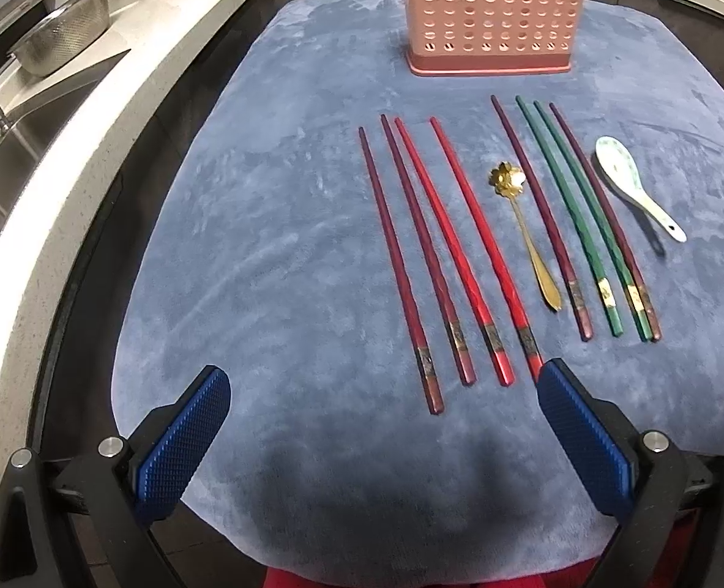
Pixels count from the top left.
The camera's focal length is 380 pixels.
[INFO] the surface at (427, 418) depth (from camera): 21 centimeters.
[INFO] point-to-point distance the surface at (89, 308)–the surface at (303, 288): 22 centimeters.
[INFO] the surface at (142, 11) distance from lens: 51 centimeters.
